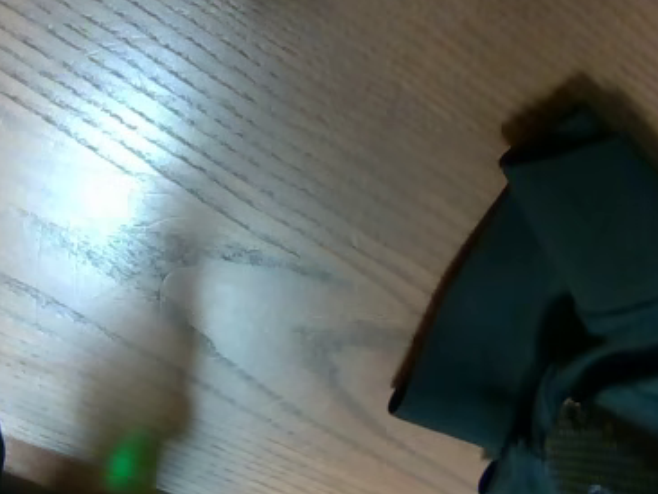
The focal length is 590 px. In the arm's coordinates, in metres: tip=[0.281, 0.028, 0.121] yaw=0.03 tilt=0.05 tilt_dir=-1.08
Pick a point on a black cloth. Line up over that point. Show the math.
Black cloth: pixel (608, 306)
Where the gripper would land: (266, 144)
Gap right in the picture ≈ 0.119 m
Gap up in the picture ≈ -0.046 m
Picture right, in the arm's axes = (cos(yaw), sin(yaw)) = (cos(0.03), sin(0.03)) = (1.000, 0.030)
Picture up, in the arm's axes = (-sin(yaw), cos(yaw)) = (-0.030, 1.000)
Move = gap right × picture right + gap up × picture up = 0.119 × (1.000, 0.030) + (-0.046) × (-0.030, 1.000) = (0.120, -0.042) m
Goal = tip + move = (0.281, 0.028) + (0.120, -0.042) = (0.401, -0.014) m
Length of the move = √(0.120² + (-0.042)²) = 0.127 m
Lined up before the move (within 0.02 m)? 0.127 ≥ 0.02, so no
